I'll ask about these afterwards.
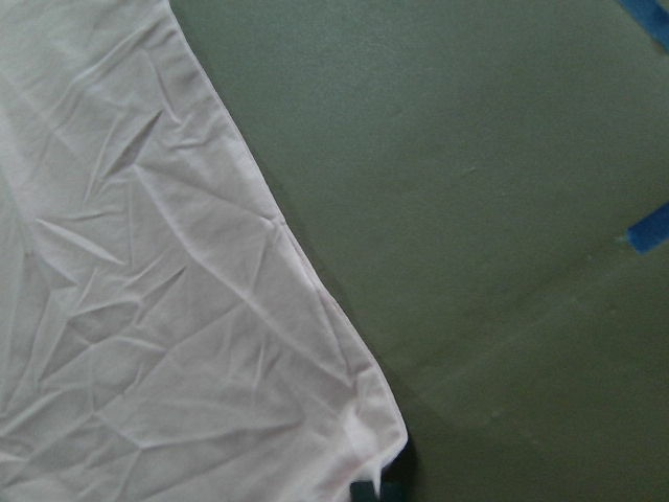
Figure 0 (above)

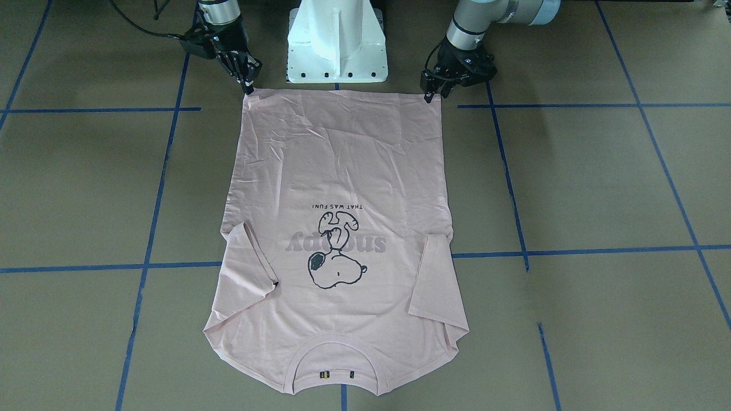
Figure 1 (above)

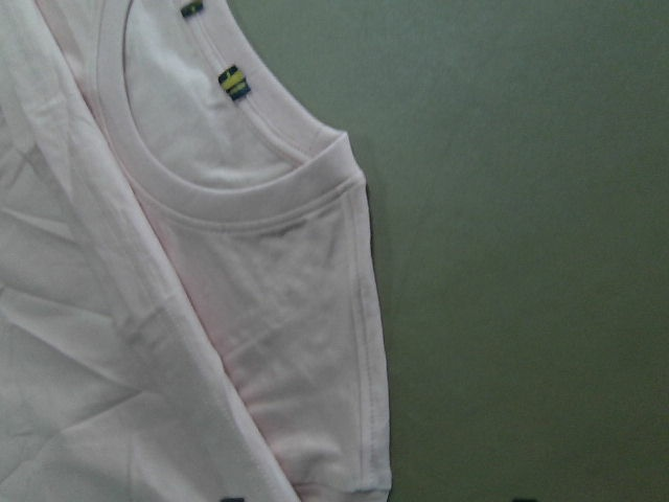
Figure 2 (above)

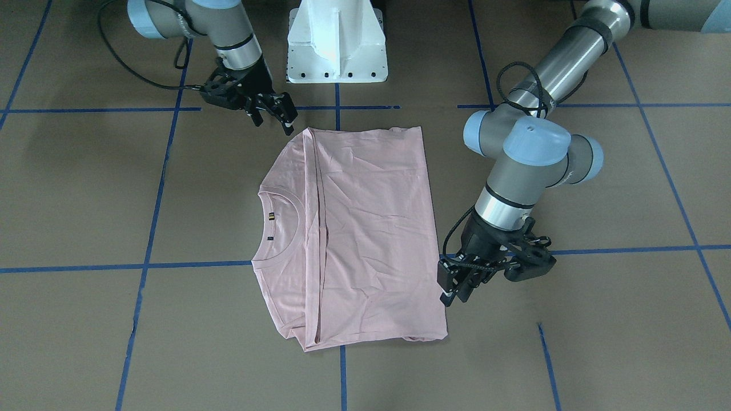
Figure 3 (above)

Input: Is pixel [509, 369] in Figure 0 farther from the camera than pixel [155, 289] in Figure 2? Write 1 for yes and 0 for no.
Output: 0
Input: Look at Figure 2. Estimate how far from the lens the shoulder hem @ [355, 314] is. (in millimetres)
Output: 213 millimeters
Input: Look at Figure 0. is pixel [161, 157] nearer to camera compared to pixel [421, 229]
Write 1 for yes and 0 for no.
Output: 0
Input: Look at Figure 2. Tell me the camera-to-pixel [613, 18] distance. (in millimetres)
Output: 198 millimeters
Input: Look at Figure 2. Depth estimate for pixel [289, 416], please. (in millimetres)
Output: 216 millimeters
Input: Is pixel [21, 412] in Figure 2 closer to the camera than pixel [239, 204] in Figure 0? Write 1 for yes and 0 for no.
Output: 0
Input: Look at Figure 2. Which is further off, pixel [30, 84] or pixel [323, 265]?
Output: pixel [30, 84]
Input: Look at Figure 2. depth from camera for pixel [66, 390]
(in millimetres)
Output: 246 millimeters
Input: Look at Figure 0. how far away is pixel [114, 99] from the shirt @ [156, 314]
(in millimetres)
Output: 107 millimeters
